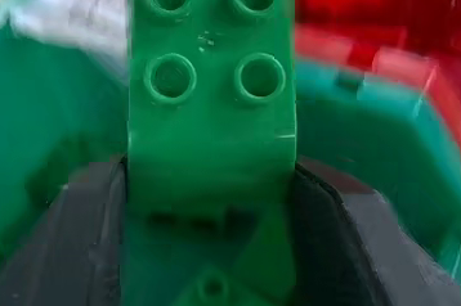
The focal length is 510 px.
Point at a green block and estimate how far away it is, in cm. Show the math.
Position in the image: (209, 64)
Endpoints: (127, 68), (293, 67)
Apparent size = √((293 - 127)² + (68 - 67)²) = 166 px
True size ≈ 3.0 cm
Depth = focal length · true size / apparent size = 510 · 3.0 / 166 = 9.2 cm
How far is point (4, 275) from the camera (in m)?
0.065
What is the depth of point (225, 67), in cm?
9.2
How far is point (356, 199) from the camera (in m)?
0.075
